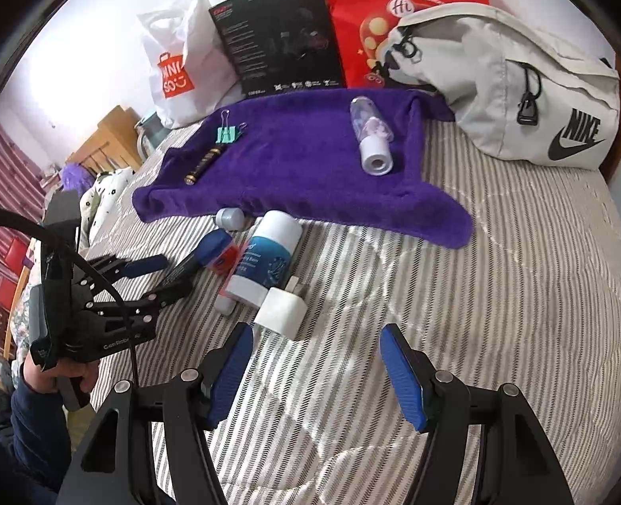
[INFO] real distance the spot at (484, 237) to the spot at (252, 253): 7.6in
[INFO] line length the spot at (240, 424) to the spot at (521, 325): 8.9in
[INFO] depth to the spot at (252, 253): 7.0in
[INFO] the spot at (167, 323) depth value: 8.2in
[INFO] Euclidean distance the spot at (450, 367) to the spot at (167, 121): 26.3in
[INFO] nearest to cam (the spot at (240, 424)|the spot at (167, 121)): the spot at (240, 424)
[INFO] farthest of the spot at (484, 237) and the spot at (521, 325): the spot at (484, 237)
